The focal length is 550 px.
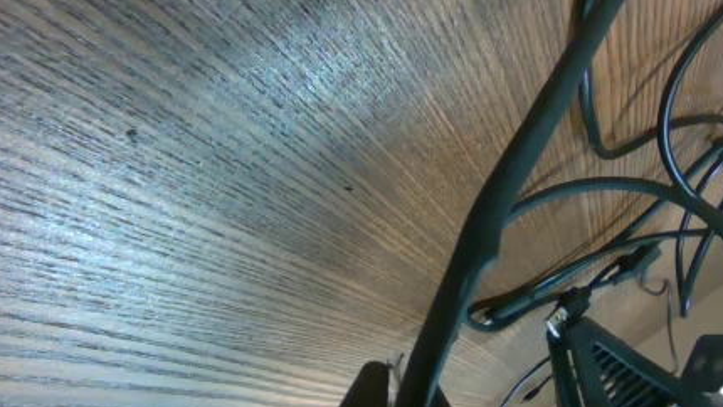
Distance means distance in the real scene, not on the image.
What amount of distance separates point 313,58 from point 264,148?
2.1cm

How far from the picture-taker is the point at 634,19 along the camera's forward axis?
13.3cm

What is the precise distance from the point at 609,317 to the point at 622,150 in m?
0.344

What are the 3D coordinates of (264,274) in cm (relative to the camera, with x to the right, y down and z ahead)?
(-2.4, 1.8, 13.8)

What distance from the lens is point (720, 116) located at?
0.722 ft

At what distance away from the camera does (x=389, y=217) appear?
0.482 feet

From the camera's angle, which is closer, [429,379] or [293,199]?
[429,379]

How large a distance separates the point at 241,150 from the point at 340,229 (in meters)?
0.044

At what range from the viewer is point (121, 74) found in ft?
0.259

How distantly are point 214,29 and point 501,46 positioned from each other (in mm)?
63

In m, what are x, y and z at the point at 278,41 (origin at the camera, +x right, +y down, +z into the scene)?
(-0.013, -0.026, 0.087)

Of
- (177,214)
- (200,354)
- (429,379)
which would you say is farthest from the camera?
(200,354)

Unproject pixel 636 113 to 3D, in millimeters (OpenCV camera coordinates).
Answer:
(92, -30, 176)

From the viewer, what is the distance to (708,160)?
25.7cm

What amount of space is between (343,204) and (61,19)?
74 millimetres

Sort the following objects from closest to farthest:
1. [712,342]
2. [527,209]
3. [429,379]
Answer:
[429,379] → [527,209] → [712,342]

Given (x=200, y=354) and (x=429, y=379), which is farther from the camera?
(x=200, y=354)

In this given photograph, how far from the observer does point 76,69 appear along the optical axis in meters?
0.075

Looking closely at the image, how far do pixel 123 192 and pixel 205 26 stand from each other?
34 millimetres

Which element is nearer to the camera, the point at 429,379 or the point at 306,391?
the point at 429,379

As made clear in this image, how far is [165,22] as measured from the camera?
7.6 centimetres

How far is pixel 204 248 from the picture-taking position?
118 mm

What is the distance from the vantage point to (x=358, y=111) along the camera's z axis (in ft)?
0.358
